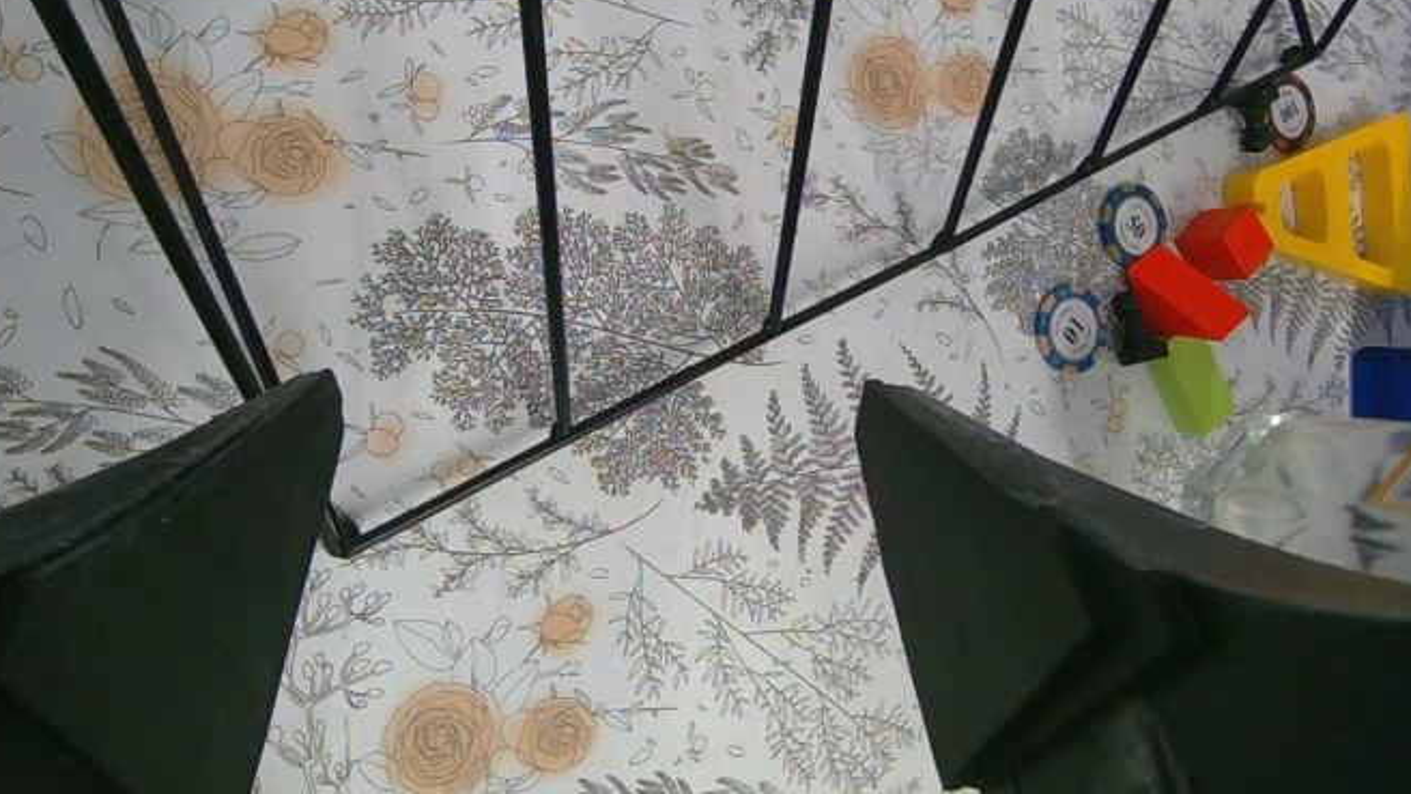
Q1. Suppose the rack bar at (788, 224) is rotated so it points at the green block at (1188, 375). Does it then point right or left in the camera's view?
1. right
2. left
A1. 1

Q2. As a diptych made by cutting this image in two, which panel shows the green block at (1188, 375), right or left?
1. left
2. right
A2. 2

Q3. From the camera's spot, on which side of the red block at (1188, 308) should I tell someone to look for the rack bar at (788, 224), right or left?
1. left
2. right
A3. 1

